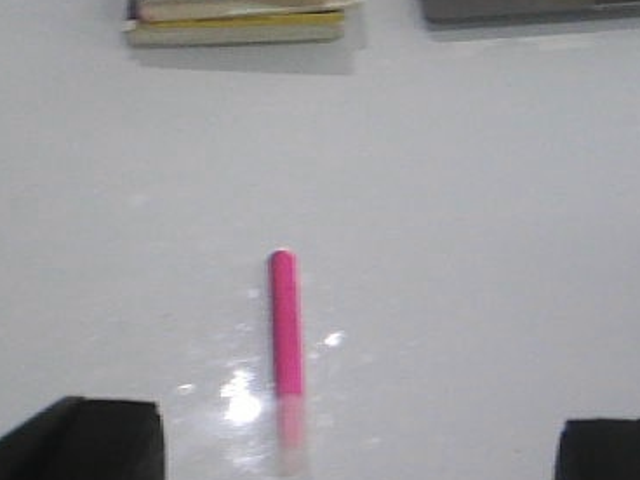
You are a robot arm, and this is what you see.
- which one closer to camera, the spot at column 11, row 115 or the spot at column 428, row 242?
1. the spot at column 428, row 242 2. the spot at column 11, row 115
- 1.
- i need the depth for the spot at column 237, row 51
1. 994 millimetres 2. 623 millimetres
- 2.
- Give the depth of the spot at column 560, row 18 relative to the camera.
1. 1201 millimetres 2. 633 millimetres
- 2.
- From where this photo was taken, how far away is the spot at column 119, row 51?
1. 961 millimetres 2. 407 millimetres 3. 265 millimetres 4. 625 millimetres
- 4.
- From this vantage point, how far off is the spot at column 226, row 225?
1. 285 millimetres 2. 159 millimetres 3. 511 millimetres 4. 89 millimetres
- 3.
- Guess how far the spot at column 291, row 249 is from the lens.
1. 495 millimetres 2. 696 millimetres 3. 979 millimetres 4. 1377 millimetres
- 1.
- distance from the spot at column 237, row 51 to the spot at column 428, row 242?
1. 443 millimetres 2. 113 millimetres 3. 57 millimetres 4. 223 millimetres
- 4.
